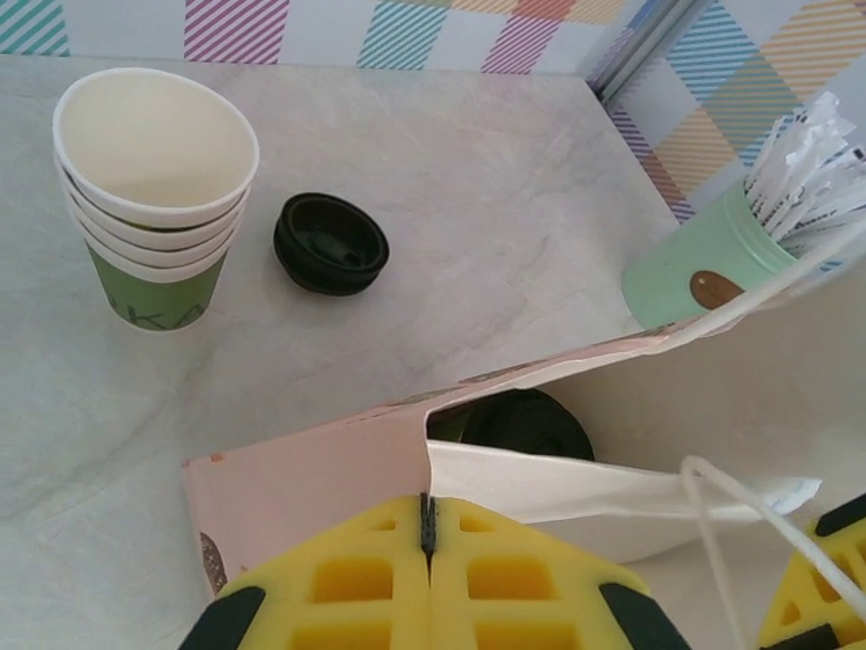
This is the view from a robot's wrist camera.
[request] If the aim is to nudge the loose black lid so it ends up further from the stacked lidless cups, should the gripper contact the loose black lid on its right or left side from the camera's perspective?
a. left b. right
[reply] a. left
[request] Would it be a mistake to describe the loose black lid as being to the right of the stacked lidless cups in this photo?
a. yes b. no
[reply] b. no
